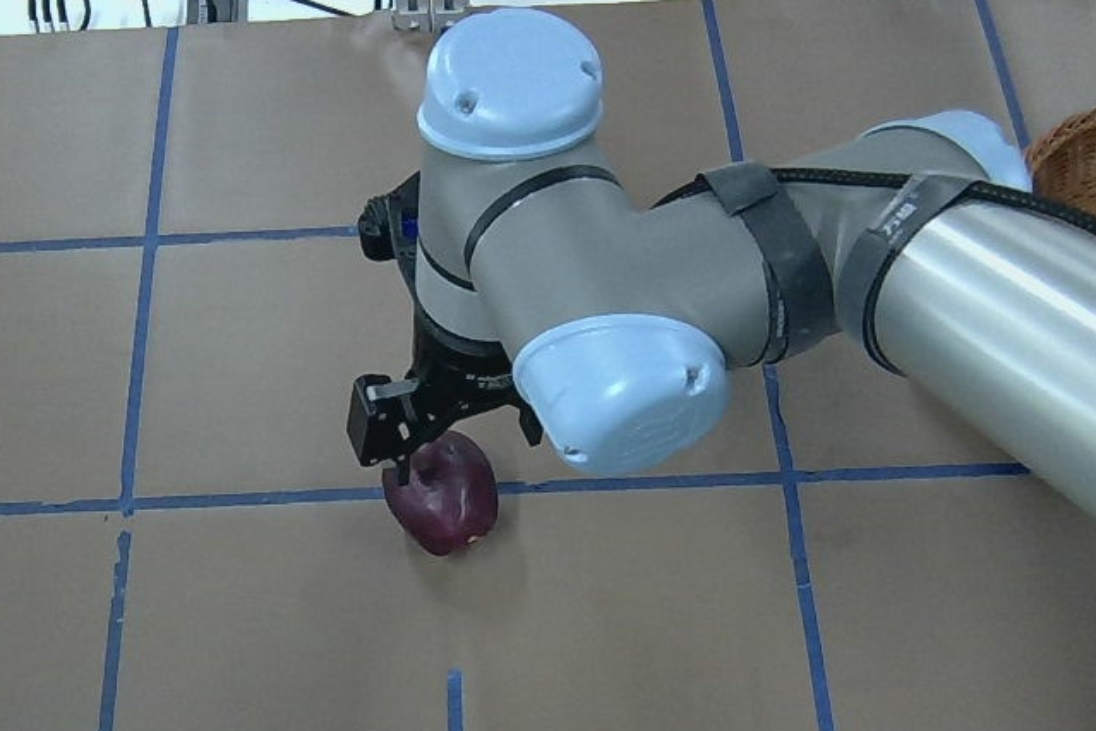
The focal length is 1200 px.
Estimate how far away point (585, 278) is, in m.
0.47
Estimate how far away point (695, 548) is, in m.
0.86
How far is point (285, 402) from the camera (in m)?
0.92
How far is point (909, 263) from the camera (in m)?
0.44
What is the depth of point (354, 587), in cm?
86.1
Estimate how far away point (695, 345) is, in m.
0.46
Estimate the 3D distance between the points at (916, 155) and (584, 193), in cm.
13.3
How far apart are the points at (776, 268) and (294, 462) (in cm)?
49.5
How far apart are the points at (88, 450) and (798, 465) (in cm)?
53.1
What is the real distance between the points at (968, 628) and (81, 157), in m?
0.80
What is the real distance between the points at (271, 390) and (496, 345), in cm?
33.9
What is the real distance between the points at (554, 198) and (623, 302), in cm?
5.8
